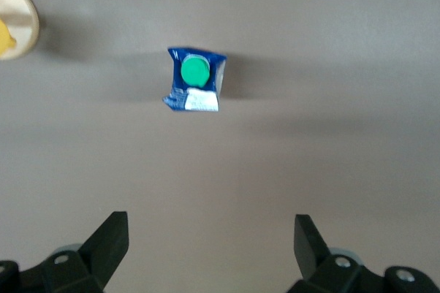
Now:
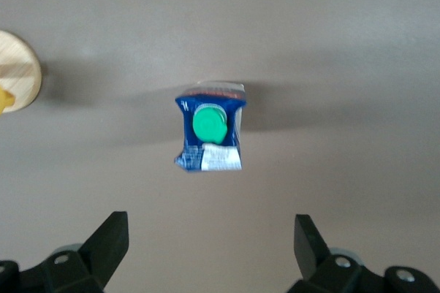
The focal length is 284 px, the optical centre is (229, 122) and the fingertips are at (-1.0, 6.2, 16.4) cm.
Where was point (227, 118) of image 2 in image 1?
[210, 67]
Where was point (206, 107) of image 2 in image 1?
[193, 57]
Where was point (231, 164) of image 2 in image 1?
[210, 106]
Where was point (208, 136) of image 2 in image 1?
[193, 81]
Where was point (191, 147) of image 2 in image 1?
[177, 89]
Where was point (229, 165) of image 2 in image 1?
[208, 107]
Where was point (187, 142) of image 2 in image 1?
[175, 84]
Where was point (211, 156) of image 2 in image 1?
[194, 99]
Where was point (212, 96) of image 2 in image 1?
[199, 50]
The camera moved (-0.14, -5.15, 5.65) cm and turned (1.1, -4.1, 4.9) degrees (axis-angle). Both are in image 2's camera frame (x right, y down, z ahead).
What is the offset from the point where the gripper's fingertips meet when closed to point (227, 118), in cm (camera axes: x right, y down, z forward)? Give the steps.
In image 1: (210, 67)
Lens distortion: small
Without the rotation = (210, 67) rotated by (-1.1, 4.1, -4.9) degrees = (226, 74)
Disparity in y = 74 - 118 = -44 px
Pixels from centre = 74 - 122 = -48 px
Depth = (focal length * move down - pixels from centre * move ahead) / disparity = (284 * (-5.15) - (-48) * 5.65) / (-44) = (-1462.6 - (-271.2)) / (-44) = -1191.4 / (-44) = 27.1 cm
Right of the camera = (x - centre x) * depth / focal length = (227 - 229) * 27.1 / 284 = -0.2 cm
Down from the camera = (y - centre y) * depth / focal length = (118 - 122) * 27.1 / 284 = -0.4 cm
From the fingertips = (right, down, depth) - fingertips = (-0.2, -0.4, 27.1) - (-1.0, 6.2, 16.4) = (0.8, -6.6, 10.7) cm
Between the fingers? no
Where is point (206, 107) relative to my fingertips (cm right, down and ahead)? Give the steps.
In image 1: (193, 57)
Lens distortion: small
Without the rotation = (193, 57) rotated by (-1.1, 4.1, -4.9) degrees = (208, 66)
Disparity in y = 66 - 107 = -41 px
Pixels from centre = 66 - 122 = -56 px
Depth = (focal length * move down - pixels from centre * move ahead) / disparity = (284 * (-5.15) - (-56) * 5.65) / (-41) = (-1462.6 - (-316.4)) / (-41) = -1146.2 / (-41) = 28.0 cm
Right of the camera = (x - centre x) * depth / focal length = (206 - 229) * 28.0 / 284 = -2.3 cm
Down from the camera = (y - centre y) * depth / focal length = (107 - 122) * 28.0 / 284 = -1.5 cm
From the fingertips = (right, down, depth) - fingertips = (-2.3, -1.5, 28.0) - (-1.0, 6.2, 16.4) = (-1.3, -7.7, 11.6) cm
Between the fingers? no
